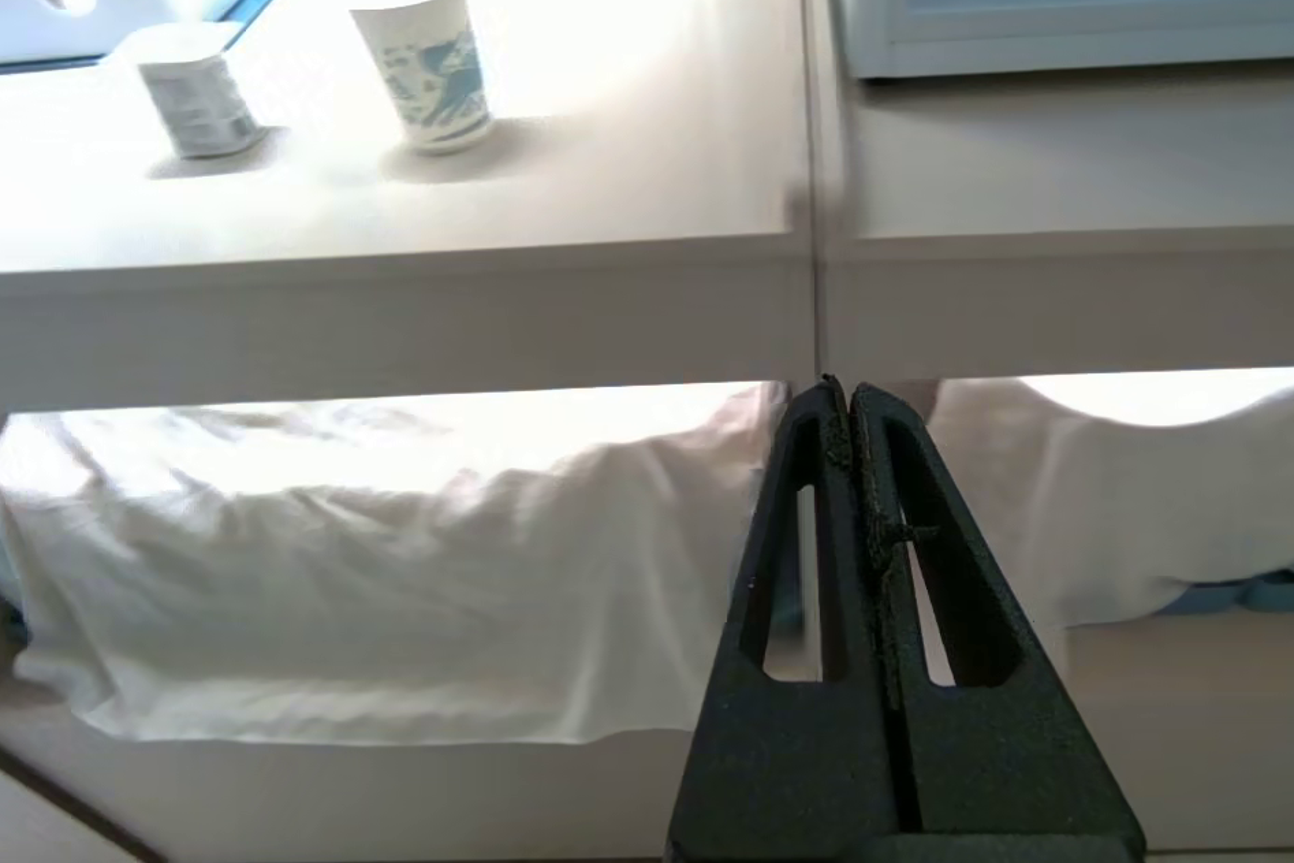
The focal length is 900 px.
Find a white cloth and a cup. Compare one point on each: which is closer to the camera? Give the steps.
White cloth: pixel (421, 569), depth ≈ 79.4 cm
Cup: pixel (416, 32), depth ≈ 47.8 cm
Compare the depths: 47.8 < 79.4
Closer: cup
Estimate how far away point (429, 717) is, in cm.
82.6
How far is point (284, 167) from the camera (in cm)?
52.8
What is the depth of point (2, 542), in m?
0.798
